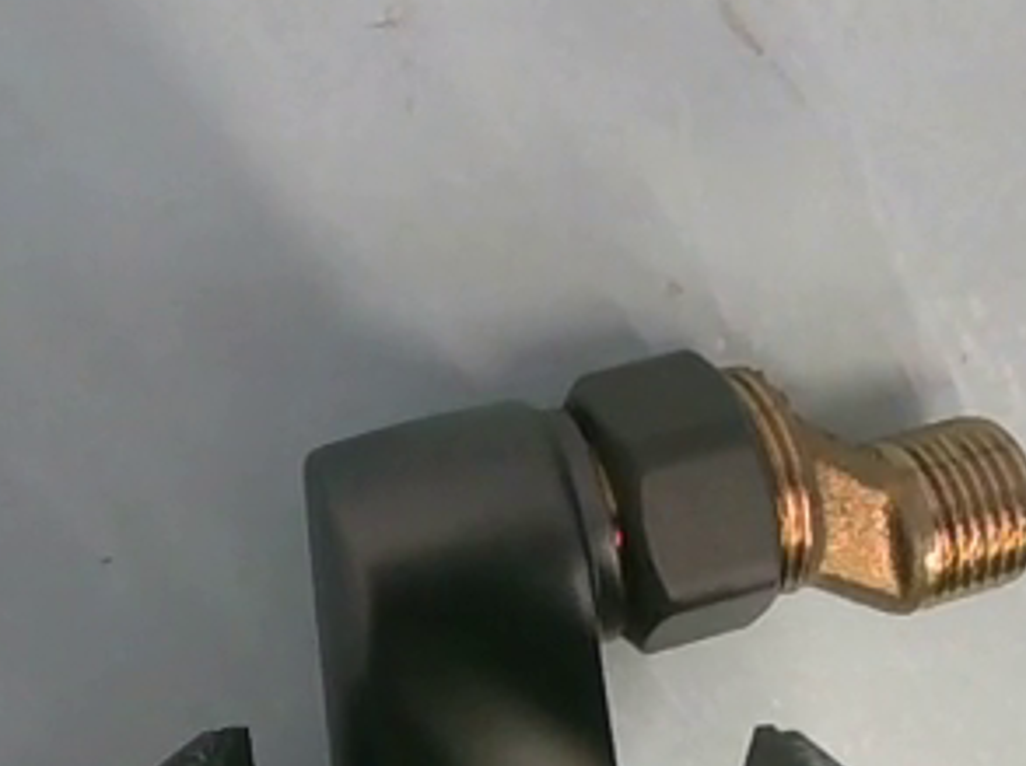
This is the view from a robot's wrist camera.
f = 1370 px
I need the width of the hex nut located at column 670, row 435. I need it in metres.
0.016
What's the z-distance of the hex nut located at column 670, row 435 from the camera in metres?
0.136
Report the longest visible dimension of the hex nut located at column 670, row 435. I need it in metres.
0.029
